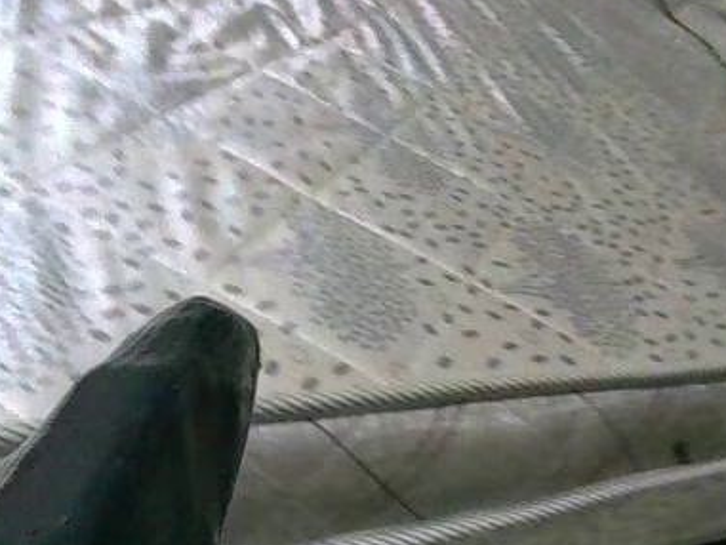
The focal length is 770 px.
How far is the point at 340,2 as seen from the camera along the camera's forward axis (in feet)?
2.216

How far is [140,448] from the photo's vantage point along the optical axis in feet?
0.223

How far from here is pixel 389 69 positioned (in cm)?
60.8

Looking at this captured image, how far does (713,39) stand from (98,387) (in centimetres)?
104.3

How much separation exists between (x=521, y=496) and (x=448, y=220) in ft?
0.569

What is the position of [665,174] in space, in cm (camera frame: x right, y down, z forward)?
(25.5, -8.2, 63.2)

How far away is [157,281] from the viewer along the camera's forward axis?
371mm

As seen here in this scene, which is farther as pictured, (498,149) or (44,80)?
(498,149)

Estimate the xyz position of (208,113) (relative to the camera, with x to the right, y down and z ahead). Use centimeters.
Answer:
(-9.2, -9.6, 48.8)

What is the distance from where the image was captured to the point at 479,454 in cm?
37.1

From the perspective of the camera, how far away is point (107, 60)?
0.501m

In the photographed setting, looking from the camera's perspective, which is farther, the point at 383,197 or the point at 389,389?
the point at 383,197

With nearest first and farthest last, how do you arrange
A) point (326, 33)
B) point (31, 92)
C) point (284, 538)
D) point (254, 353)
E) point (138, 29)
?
point (254, 353)
point (284, 538)
point (31, 92)
point (138, 29)
point (326, 33)

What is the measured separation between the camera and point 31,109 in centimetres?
44.2

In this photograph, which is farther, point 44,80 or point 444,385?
point 44,80

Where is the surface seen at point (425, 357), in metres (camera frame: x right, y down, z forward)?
(0.032, 0.042, 0.382)

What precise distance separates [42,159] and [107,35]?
0.471ft

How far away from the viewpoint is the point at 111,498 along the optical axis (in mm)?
63

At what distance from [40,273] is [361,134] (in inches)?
9.31

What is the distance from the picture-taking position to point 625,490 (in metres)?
0.426

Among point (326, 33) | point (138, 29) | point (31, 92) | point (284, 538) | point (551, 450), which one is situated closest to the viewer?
point (284, 538)

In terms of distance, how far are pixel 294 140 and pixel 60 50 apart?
14.8 centimetres

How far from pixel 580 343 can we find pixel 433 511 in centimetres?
12.8
